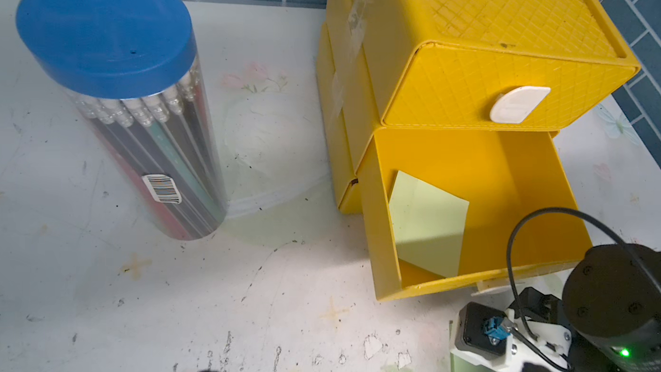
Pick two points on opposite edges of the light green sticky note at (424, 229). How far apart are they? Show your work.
Physical size: about 7.4 cm
Edges: (412, 263), (440, 189)
Apparent size = sqrt((440 - 412)^2 + (263 - 189)^2) = 79 px
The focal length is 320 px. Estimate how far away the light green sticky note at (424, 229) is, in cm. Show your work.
Depth = focal length * physical size / apparent size = 320 * 7.4 / 79 = 30.0 cm
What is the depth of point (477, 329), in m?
0.244
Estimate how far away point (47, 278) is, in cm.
26.4
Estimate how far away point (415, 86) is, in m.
0.203
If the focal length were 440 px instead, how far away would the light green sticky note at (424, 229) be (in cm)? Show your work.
Depth = focal length * physical size / apparent size = 440 * 7.4 / 79 = 41.2 cm
